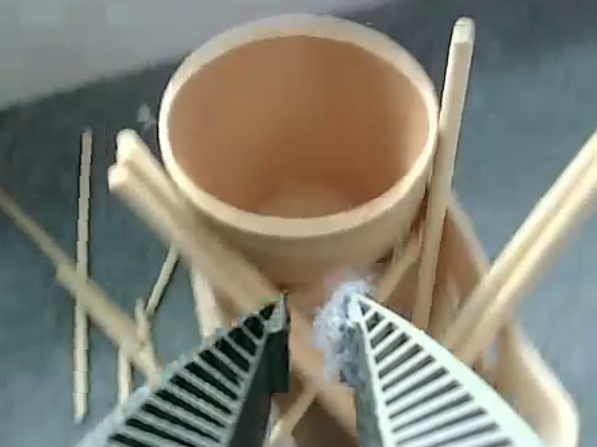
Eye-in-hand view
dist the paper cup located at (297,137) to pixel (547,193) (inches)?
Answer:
8.5 inches
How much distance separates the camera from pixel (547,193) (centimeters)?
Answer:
36.1 centimeters
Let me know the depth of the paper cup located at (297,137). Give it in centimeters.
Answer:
20.4 centimeters
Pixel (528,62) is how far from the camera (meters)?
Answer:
0.424 meters
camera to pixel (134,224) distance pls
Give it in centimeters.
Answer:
36.7 centimeters
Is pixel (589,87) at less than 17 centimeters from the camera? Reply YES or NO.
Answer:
NO
